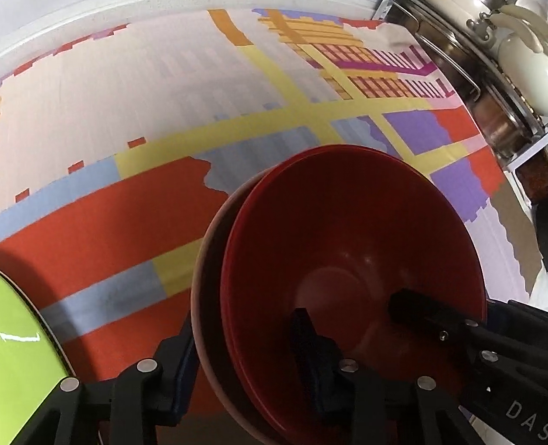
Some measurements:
[request] Let me know whether the spot at pixel 161,243 is farther from the camera than 6 centimeters. (yes/no)
[reply] Yes
[request] Is it more than 3.7 centimeters from the camera to the spot at pixel 56,342? (yes/no)
[reply] Yes
[request] Estimate how far from the lens the spot at pixel 83,89 is. I need it in centimetres.
[reply] Roughly 17.6 centimeters
[request] whether the spot at pixel 341,219 is farther from the viewer than the spot at pixel 261,65
(yes/no)
[reply] No
[request] Has the spot at pixel 139,257 got more than 10 centimeters of space between it and the camera? (yes/no)
[reply] Yes
[request] Straight-line distance, the spot at pixel 83,89 to the spot at pixel 341,219? I need it in centimetres.
[reply] Roughly 24.2 centimeters
